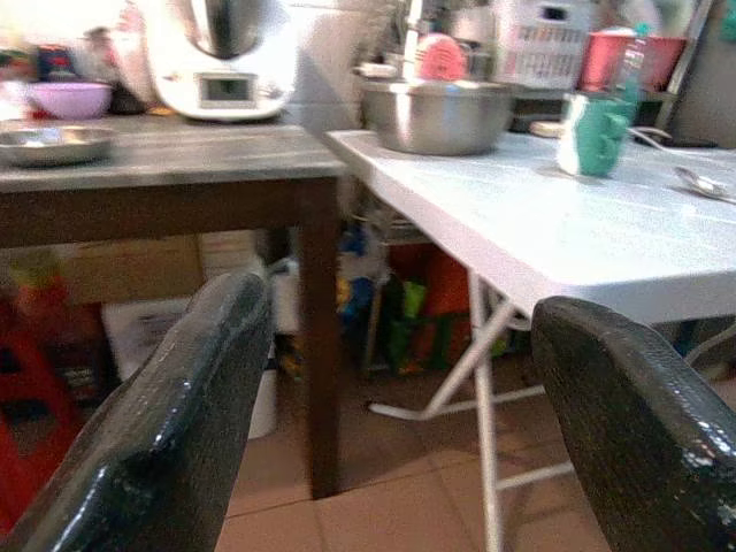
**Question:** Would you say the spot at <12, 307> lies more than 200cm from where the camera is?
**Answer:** No

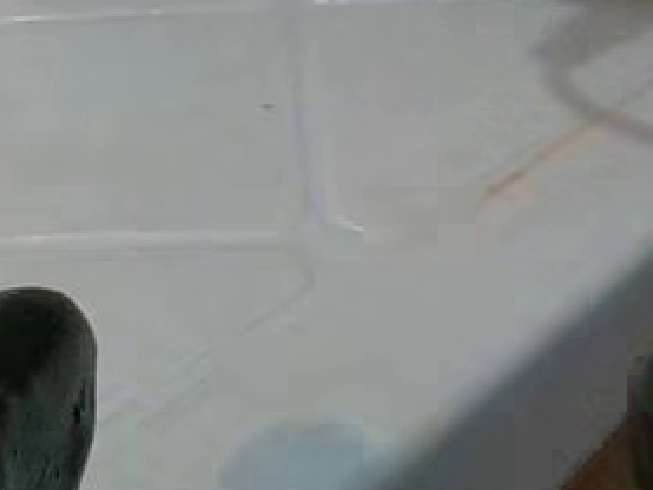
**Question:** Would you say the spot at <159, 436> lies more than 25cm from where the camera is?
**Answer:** No

